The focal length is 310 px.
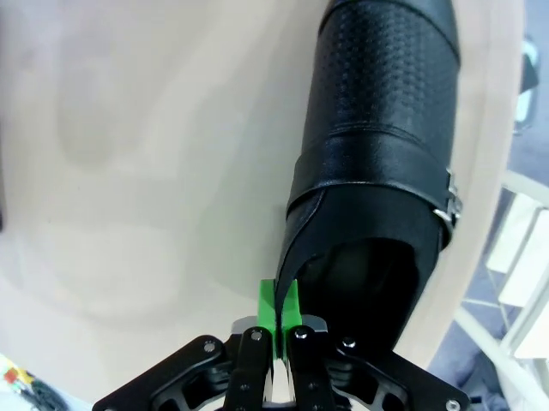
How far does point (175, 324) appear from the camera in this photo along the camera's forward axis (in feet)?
0.878

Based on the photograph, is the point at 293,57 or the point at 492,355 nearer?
the point at 293,57

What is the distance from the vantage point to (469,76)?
0.538 ft

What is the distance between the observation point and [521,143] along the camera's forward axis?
3.056 feet

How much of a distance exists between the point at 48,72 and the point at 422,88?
10.88 inches

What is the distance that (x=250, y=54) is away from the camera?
179 millimetres

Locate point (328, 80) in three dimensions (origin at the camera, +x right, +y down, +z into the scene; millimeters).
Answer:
(25, -60, 133)

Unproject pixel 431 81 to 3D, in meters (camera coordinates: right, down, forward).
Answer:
(0.071, -0.059, 0.120)

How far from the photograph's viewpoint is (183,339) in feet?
0.899

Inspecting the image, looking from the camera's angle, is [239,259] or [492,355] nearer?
[239,259]

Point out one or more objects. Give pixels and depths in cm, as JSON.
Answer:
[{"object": "shoe", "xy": [377, 171], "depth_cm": 10.9}]

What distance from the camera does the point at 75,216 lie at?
0.241m

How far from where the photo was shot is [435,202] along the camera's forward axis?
109mm

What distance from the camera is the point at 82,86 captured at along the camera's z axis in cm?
19.8

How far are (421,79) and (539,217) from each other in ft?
2.706

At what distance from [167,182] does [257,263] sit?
0.294 ft

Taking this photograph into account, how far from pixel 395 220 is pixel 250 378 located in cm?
7.1

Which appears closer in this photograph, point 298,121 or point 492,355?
point 298,121
